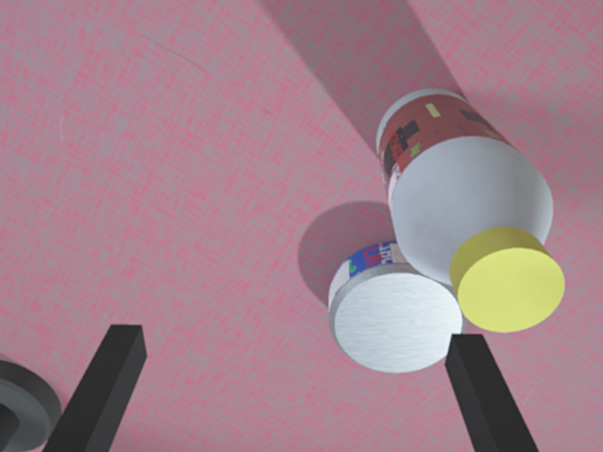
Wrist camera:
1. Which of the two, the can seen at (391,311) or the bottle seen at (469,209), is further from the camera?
can
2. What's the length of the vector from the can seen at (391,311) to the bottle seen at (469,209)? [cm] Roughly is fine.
15
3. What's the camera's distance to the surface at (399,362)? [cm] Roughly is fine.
31
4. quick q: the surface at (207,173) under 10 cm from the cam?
No.
